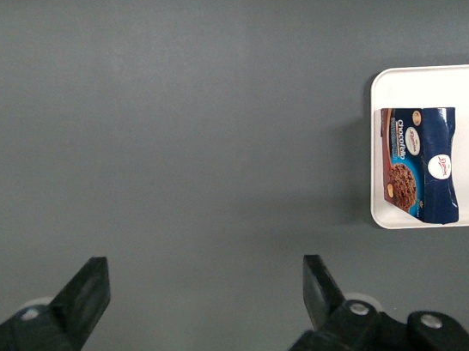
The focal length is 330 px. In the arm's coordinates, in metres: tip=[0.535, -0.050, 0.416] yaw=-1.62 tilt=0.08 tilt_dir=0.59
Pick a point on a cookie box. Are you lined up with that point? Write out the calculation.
Cookie box: at (421, 164)
Going straight down, the gripper lands at: (230, 156)
Offset right in the image ≈ 0.244 m
Offset up in the image ≈ 0.005 m, after correcting for the viewing angle (in raw pixels, the point is below the landing spot)
Image right, in the arm's axes = (cos(yaw), sin(yaw)) = (cos(-1.62), sin(-1.62)) = (-0.049, -0.999)
Image up, in the arm's axes = (-sin(yaw), cos(yaw)) = (0.999, -0.049)
Move = offset right · image right + offset up · image up = 0.244 · (-0.049, -0.999) + 0.005 · (0.999, -0.049) = (-0.007, -0.244) m
Goal = tip + move = (0.535, -0.050) + (-0.007, -0.244) = (0.528, -0.294) m
Distance to move = √((-0.007)² + (-0.244)²) = 0.244 m
Lined up (within 0.02 m)? 0.244 ≥ 0.02, so no
